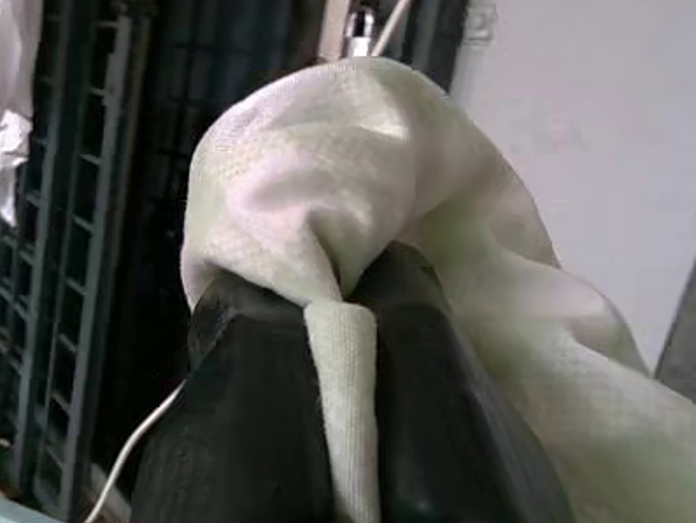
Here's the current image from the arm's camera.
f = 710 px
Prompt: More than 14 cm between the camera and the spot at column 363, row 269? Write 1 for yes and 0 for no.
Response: 0

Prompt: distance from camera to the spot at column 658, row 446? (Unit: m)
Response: About 0.080 m.

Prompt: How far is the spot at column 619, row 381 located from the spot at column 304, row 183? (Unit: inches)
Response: About 1.7 in.

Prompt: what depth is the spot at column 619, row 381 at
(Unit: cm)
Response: About 8.7 cm.

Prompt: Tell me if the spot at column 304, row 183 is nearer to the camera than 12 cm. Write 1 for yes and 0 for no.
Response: 1

